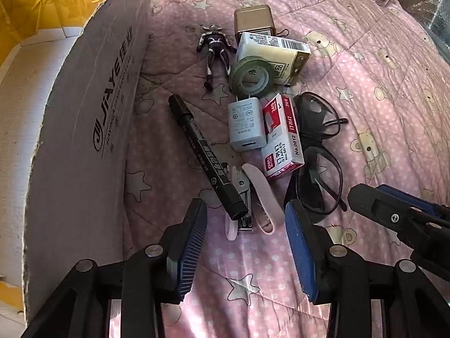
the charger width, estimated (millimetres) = 32
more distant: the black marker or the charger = charger
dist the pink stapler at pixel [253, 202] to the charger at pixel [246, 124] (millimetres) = 68
